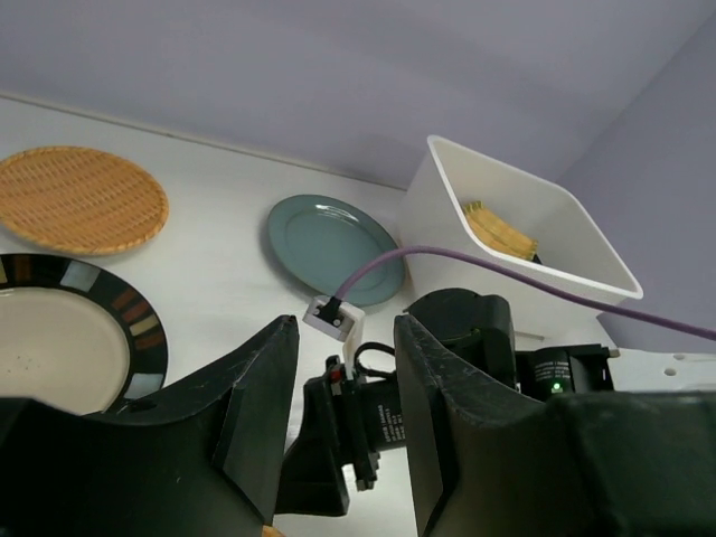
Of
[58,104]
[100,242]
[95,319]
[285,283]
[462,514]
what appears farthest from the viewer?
[58,104]

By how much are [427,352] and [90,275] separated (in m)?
0.436

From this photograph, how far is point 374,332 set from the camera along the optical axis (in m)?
0.587

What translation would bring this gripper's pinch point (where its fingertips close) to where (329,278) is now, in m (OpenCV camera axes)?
(-0.038, -0.012, 0.457)

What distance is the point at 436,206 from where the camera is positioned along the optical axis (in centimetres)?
61.2

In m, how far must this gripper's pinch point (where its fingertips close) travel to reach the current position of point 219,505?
0.083

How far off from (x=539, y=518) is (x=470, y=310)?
0.880 feet

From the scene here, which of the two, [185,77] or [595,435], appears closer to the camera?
[595,435]

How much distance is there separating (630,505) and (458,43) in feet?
2.616

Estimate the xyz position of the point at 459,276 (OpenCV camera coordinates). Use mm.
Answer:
(128, 3, 571)

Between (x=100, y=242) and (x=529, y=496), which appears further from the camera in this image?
(x=100, y=242)

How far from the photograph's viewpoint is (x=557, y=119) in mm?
886

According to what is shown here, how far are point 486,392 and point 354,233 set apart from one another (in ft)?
2.057

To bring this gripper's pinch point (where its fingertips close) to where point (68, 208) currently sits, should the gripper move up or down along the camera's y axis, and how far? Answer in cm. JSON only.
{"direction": "up", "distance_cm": 9.1}

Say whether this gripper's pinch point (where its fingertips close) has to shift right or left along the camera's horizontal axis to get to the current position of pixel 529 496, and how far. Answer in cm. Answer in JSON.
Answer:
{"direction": "right", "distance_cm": 2.1}

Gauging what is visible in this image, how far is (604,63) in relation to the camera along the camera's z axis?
2.657 ft

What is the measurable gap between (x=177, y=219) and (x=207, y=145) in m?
0.192

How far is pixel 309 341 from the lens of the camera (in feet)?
1.730

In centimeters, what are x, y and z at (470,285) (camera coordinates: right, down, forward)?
(14.4, 1.5, 57.7)

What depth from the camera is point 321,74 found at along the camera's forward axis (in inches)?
27.12

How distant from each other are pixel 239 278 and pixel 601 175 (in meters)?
0.805

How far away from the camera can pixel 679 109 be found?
2.663 ft

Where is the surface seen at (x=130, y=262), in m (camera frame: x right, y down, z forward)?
(-0.259, -0.014, 0.487)

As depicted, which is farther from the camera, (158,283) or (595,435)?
(158,283)

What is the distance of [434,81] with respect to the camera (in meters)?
0.750

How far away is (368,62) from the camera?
0.693m

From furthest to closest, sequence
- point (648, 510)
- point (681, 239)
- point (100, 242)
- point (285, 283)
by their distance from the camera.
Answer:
1. point (681, 239)
2. point (285, 283)
3. point (100, 242)
4. point (648, 510)
